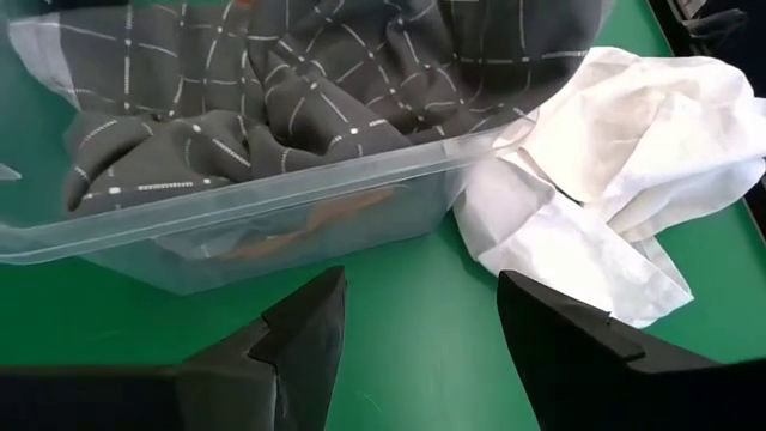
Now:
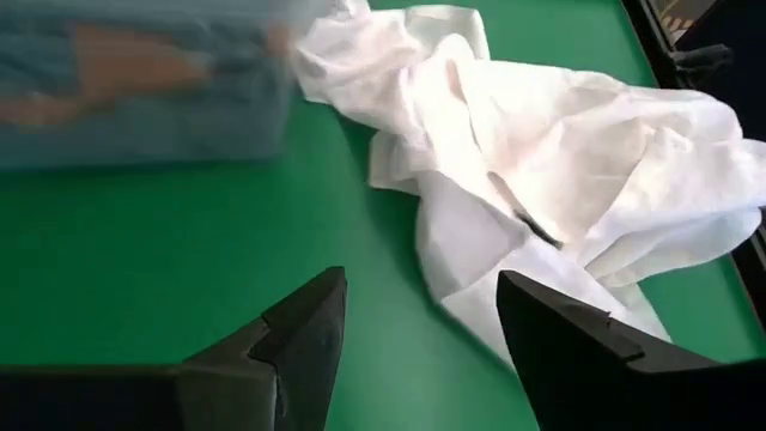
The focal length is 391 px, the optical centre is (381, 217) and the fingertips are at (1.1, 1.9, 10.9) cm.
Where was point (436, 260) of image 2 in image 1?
[472, 220]
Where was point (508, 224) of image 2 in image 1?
[536, 185]
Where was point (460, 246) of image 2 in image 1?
[493, 206]
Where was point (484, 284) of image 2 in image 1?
[514, 242]
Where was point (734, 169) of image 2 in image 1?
[738, 124]
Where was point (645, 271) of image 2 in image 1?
[662, 223]
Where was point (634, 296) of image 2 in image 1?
[654, 248]
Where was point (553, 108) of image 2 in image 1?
[571, 83]
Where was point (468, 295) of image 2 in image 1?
[502, 250]
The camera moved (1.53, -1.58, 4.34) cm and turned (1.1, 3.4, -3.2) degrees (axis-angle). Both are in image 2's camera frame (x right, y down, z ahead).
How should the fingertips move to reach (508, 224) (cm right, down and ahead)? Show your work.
Match in image 1: (536, 185)
Lens distortion: small
Corrected for the turn = (536, 185) rotated by (-1.1, -3.4, 3.2) degrees = (511, 201)
Parallax in y = 201 - 224 = -23 px
Pixels from centre = 201 - 217 = -16 px
Depth = (focal length · move down - pixels from centre · move ahead) / parallax = (391 · (-1.58) - (-16) · 4.34) / (-23) = (-617.78 - (-69.44)) / (-23) = -548.34 / (-23) = 23.8 cm
Right of the camera = (x - centre x) · depth / focal length = (508 - 381) · 23.8 / 391 = 7.7 cm
Down from the camera = (y - centre y) · depth / focal length = (224 - 217) · 23.8 / 391 = 0.4 cm
Offset = (right, down, depth) - fingertips = (7.7, 0.4, 23.8) - (1.1, 1.9, 10.9) = (6.6, -1.5, 12.9) cm
Between the fingers? no
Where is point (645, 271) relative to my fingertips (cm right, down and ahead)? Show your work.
Match in image 1: (662, 223)
Lens distortion: small
Corrected for the turn = (662, 223) rotated by (-1.1, -3.4, 3.2) degrees = (628, 245)
Parallax in y = 245 - 271 = -26 px
Pixels from centre = 245 - 217 = 28 px
Depth = (focal length · move down - pixels from centre · move ahead) / parallax = (391 · (-1.58) - 28 · 4.34) / (-26) = (-617.78 - 121.52) / (-26) = -739.3 / (-26) = 28.4 cm
Right of the camera ≈ 19.4 cm
Down from the camera ≈ 4.0 cm
Offset = (right, down, depth) - fingertips = (19.4, 4.0, 28.4) - (1.1, 1.9, 10.9) = (18.3, 2.1, 17.5) cm
Between the fingers? no
